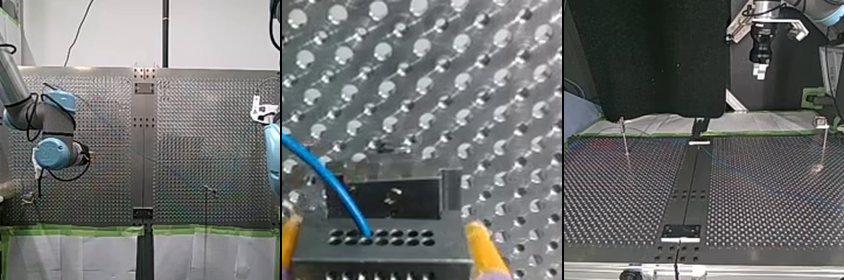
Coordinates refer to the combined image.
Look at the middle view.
true distance the spot at pixel (394, 76) to the small grey bracket near (392, 198):
13.7 centimetres
the small grey bracket near (392, 198) range from camera:
13.3 centimetres
the spot at pixel (509, 49) vs the connector near (383, 258) closest:
The connector near (383, 258)
